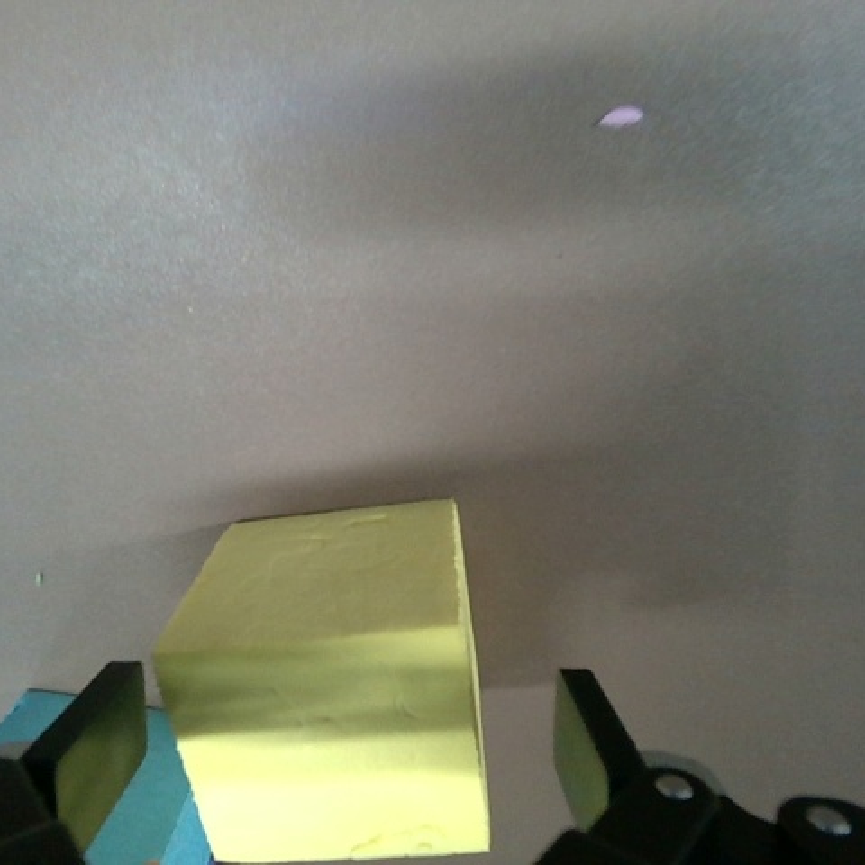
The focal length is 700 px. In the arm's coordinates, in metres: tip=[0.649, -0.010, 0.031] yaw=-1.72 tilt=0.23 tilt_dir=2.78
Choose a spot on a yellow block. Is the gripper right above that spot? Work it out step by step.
Yellow block: pixel (337, 721)
Going straight down, the gripper lands at: (351, 704)
Offset right in the picture ~ 0.000 m
Offset up in the picture ~ 0.012 m (measured in the arm's xy plane; from this camera angle, the point appears below the landing spot)
Picture right, in the arm's axes = (cos(yaw), sin(yaw)) = (cos(-1.72), sin(-1.72)) = (-0.149, -0.989)
Picture up, in the arm's axes = (-sin(yaw), cos(yaw)) = (0.989, -0.149)
Move = offset right * picture right + offset up * picture up = 0.000 * (-0.149, -0.989) + 0.012 * (0.989, -0.149) = (0.012, -0.002) m
New position = tip + move = (0.649, -0.010) + (0.012, -0.002) = (0.661, -0.012) m
Distance to move = sqrt(0.012**2 + (-0.002)**2) = 0.012 m
Lined up (within 0.02 m)? 0.012 < 0.02, so yes
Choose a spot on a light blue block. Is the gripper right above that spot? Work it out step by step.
Light blue block: pixel (148, 804)
Going straight down, the gripper lands at: (351, 704)
Offset right in the picture ~ -0.058 m
Offset up in the picture ~ -0.040 m
Picture right, in the arm's axes = (cos(yaw), sin(yaw)) = (cos(-1.72), sin(-1.72)) = (-0.149, -0.989)
Picture up, in the arm's axes = (-sin(yaw), cos(yaw)) = (0.989, -0.149)
Move = offset right * picture right + offset up * picture up = -0.058 * (-0.149, -0.989) + (-0.040) * (0.989, -0.149) = (-0.031, 0.063) m
New position = tip + move = (0.649, -0.010) + (-0.031, 0.063) = (0.618, 0.053) m
Distance to move = sqrt((-0.031)**2 + 0.063**2) = 0.070 m
Lined up (within 0.02 m)? 0.070 >= 0.02, so no
